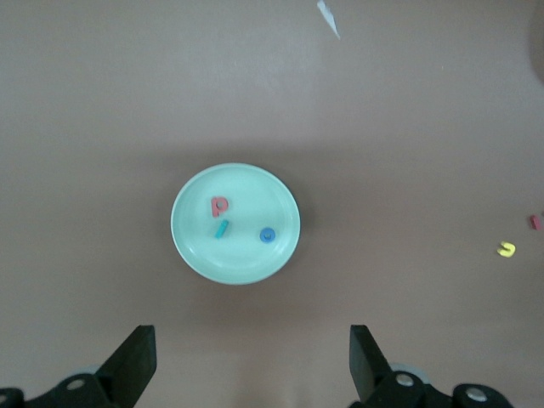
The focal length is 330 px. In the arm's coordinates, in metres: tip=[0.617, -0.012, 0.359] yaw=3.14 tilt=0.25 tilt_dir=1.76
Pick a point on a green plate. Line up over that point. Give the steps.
Green plate: at (240, 244)
Going straight down, the gripper lands at: (255, 172)
Gap right in the picture ≈ -0.028 m
Gap up in the picture ≈ -0.121 m
Picture right, in the arm's axes = (cos(yaw), sin(yaw)) = (cos(3.14), sin(3.14)) = (-1.000, 0.002)
Picture up, in the arm's axes = (-sin(yaw), cos(yaw)) = (-0.002, -1.000)
Move = gap right · picture right + gap up · picture up = -0.028 · (-1.000, 0.002) + (-0.121) · (-0.002, -1.000) = (0.028, 0.121) m
New position = tip + move = (0.617, -0.012) + (0.028, 0.121) = (0.645, 0.109) m
Length of the move = √(0.028² + 0.121²) = 0.124 m
Lined up already (within 0.02 m)? 0.124 ≥ 0.02, so no
